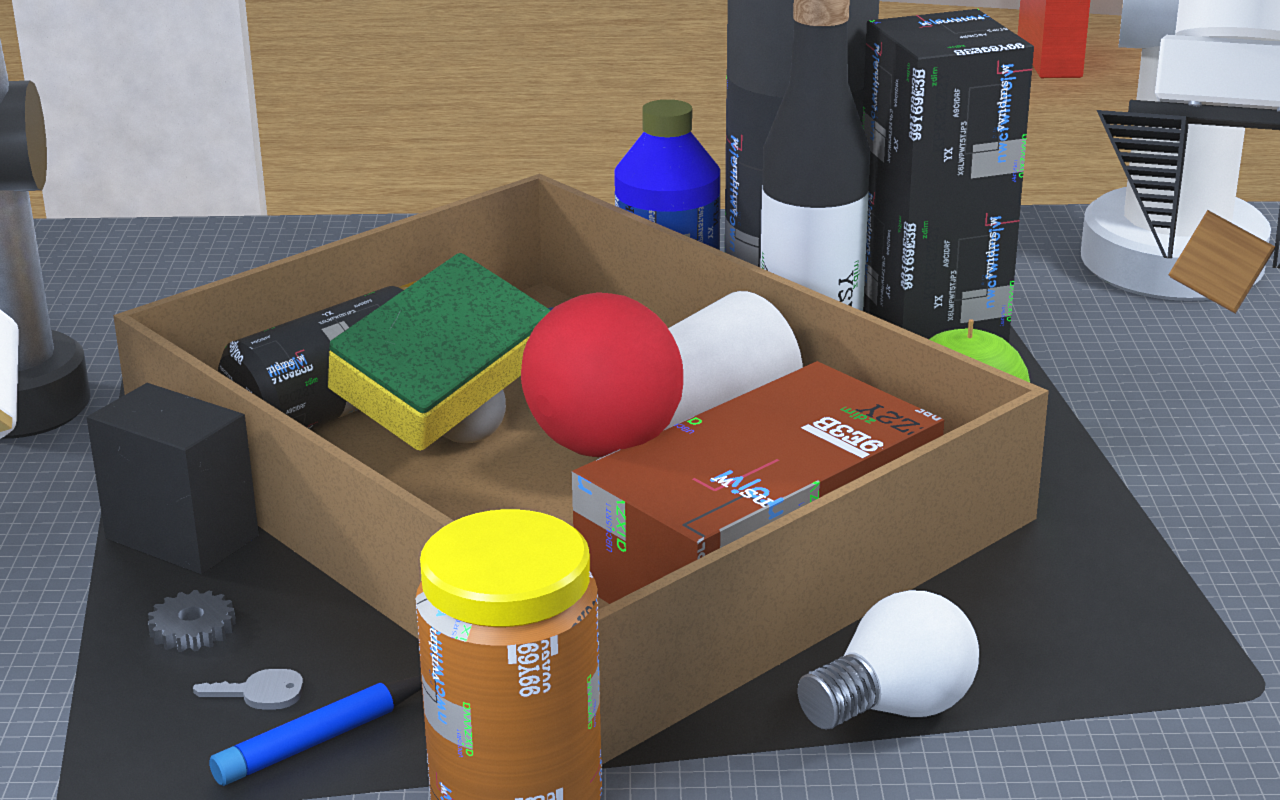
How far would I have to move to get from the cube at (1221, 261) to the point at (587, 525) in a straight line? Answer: 32.5 centimeters
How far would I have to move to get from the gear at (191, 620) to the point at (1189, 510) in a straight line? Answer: 51.0 centimeters
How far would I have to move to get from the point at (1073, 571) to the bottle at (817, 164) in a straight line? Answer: 26.6 centimeters
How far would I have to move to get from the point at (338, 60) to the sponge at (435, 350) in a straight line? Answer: 317.9 centimeters
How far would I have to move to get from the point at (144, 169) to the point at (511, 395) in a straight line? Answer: 124.2 centimeters
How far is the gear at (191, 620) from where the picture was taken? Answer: 96.5 centimeters
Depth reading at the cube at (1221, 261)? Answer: 81.1 centimeters
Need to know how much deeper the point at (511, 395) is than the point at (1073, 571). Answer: 16.3 centimeters
